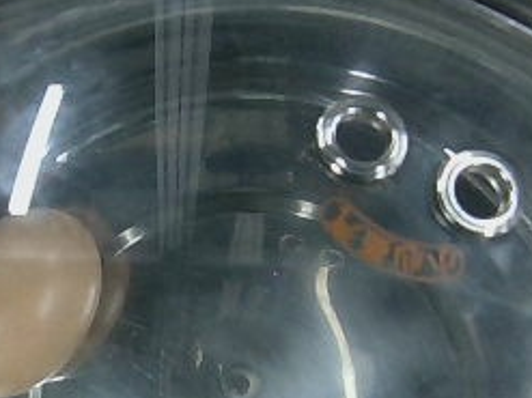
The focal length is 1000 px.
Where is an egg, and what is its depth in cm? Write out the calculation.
Pixel: (22, 287)
Edge pixels: (19, 216), (19, 392)
Apparent span = 392 - 216 = 176 px
Real span ≈ 5.1 cm
Depth = focal length * real span / apparent span = 1000 * 5.1 / 176 = 29.0 cm
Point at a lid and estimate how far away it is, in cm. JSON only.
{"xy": [339, 196], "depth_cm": 27.3}
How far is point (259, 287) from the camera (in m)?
0.296
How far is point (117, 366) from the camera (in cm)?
29.9
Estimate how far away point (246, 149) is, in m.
0.262
